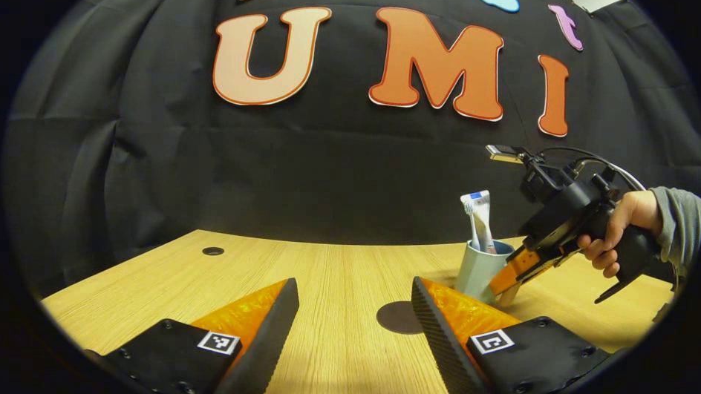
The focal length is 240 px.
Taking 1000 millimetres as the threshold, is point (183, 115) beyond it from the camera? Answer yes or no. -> No
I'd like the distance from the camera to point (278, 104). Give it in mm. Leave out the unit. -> 487
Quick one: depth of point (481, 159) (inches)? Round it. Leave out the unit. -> 22
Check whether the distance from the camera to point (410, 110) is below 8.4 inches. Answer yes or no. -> No
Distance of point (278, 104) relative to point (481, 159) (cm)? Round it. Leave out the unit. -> 55
